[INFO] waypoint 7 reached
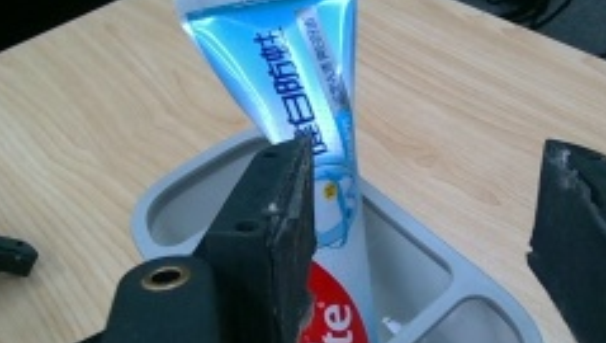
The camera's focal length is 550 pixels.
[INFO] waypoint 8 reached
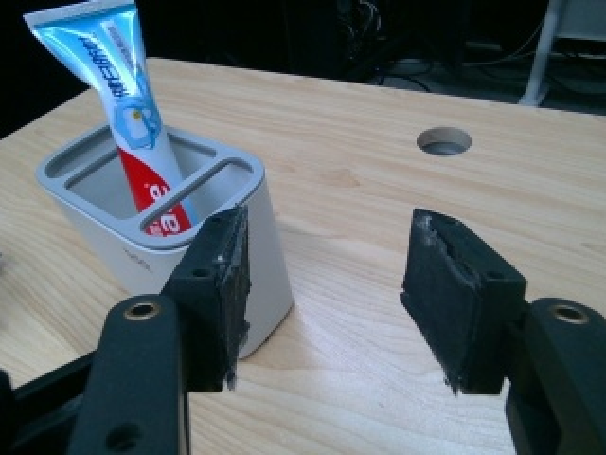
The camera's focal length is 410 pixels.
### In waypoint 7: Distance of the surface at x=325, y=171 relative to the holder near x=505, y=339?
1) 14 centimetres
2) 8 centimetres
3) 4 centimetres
2

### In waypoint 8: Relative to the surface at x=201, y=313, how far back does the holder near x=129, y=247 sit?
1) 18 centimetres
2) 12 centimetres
2

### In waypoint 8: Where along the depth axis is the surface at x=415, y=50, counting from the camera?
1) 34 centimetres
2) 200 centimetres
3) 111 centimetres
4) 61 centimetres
2

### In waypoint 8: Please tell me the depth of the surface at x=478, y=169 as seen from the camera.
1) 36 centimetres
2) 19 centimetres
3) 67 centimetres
1

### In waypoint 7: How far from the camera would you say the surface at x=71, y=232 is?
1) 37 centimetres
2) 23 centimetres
1

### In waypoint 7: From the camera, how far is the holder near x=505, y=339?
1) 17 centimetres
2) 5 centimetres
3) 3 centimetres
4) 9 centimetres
1

